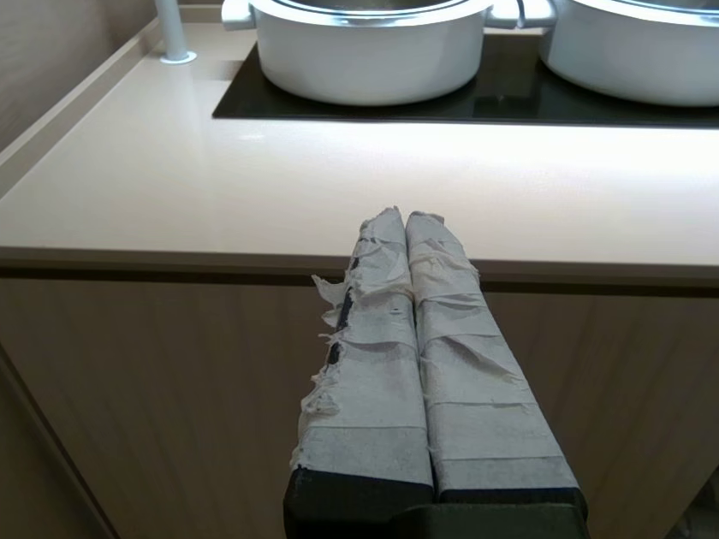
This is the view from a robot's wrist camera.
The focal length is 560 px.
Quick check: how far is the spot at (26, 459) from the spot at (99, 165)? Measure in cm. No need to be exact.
40 cm
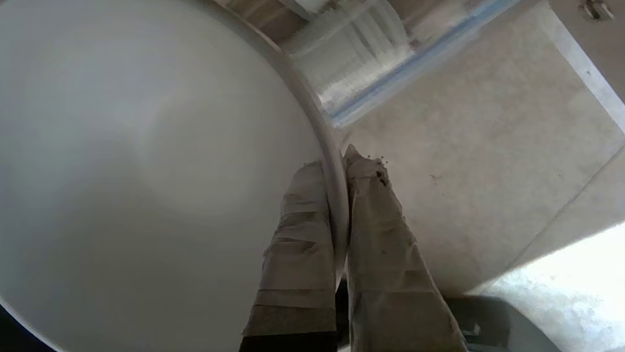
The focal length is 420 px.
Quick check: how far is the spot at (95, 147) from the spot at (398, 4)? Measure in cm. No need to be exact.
29 cm
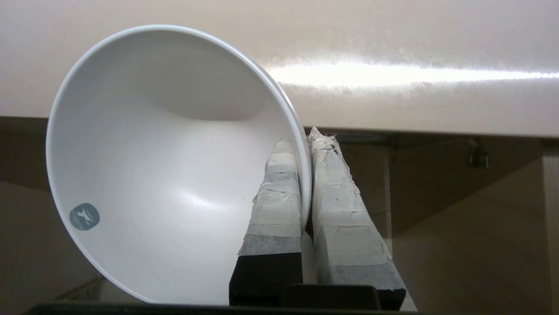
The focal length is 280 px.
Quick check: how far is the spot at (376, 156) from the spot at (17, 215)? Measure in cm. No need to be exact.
130 cm
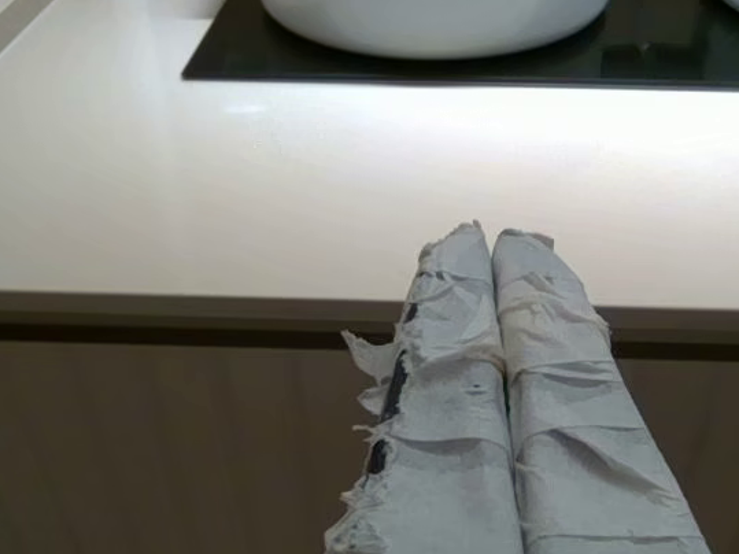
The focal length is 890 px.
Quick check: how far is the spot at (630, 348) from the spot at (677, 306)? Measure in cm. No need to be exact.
4 cm
